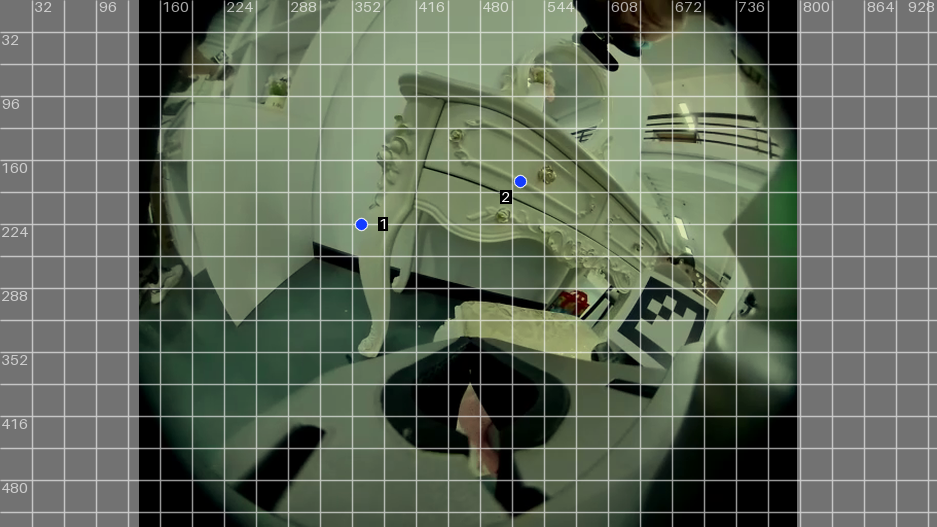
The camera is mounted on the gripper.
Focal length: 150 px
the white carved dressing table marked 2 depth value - 23.9 centimetres.
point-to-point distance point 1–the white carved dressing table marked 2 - 74.6 centimetres.
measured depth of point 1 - 66.7 centimetres.
